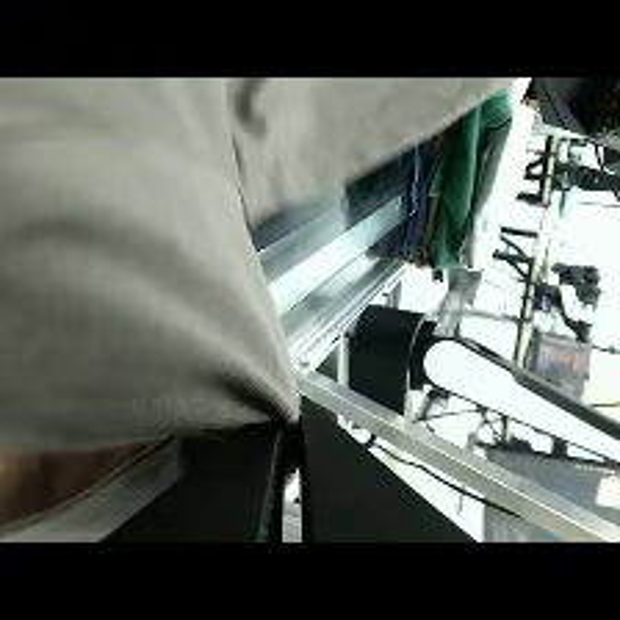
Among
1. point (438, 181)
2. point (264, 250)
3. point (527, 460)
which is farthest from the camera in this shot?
point (527, 460)

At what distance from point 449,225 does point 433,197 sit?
0.049 m

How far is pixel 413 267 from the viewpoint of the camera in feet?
3.298

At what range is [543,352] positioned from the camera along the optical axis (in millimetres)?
2936

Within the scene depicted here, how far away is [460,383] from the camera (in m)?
0.760

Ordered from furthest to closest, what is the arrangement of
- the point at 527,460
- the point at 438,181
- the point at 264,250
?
1. the point at 527,460
2. the point at 438,181
3. the point at 264,250

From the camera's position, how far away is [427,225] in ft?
3.111

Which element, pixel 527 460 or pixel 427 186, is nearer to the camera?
pixel 427 186

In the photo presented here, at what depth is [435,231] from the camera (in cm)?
94.5

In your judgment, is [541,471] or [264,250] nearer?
[264,250]

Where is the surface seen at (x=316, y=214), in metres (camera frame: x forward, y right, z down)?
(0.680, 0.029, -0.109)

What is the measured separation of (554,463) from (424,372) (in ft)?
1.944

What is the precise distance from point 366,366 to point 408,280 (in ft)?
0.854

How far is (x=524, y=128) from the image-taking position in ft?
2.978

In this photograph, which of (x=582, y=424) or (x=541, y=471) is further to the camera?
(x=541, y=471)

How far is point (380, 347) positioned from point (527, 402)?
7.43 inches

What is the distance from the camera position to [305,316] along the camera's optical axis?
0.688 m

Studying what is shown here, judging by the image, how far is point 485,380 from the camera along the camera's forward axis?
0.763 metres

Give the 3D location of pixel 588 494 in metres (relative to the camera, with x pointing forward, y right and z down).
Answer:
(1.160, 0.523, 0.303)

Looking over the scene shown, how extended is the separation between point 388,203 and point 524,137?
0.757ft

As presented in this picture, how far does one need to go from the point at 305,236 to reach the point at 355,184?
5.04 inches

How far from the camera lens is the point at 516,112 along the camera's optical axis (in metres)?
0.846

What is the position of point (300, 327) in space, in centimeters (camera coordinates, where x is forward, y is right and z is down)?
(67.9, 1.2, 0.7)
